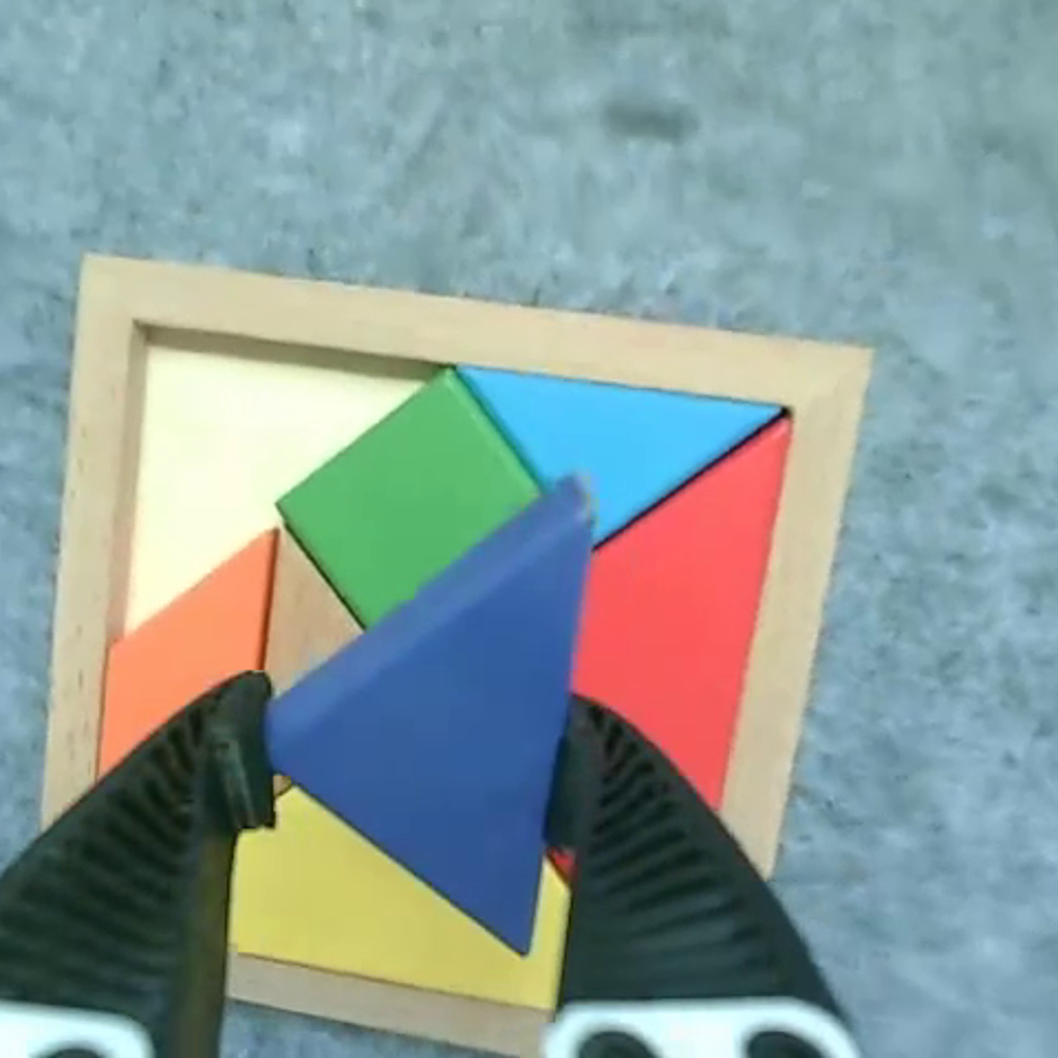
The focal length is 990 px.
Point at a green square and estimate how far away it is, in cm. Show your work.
Position in the image: (430, 479)
Opposite edges: (320, 567), (497, 428)
Apparent size = sqrt((497 - 320)^2 + (567 - 428)^2) = 225 px
Real size: about 3.5 cm
Distance = focal length * real size / apparent size = 990 * 3.5 / 225 = 15.4 cm
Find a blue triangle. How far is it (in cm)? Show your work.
Position in the image: (426, 728)
Opposite edges: (307, 677), (566, 719)
Apparent size = sqrt((566 - 307)^2 + (719 - 677)^2) = 262 px
Real size: about 3.1 cm
Distance = focal length * real size / apparent size = 990 * 3.1 / 262 = 11.7 cm
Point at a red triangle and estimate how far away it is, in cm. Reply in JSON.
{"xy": [675, 583], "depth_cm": 15.0}
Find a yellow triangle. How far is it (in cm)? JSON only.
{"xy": [322, 902], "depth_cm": 16.4}
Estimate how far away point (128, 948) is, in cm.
8.3
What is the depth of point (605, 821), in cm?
10.0
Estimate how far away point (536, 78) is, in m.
0.152
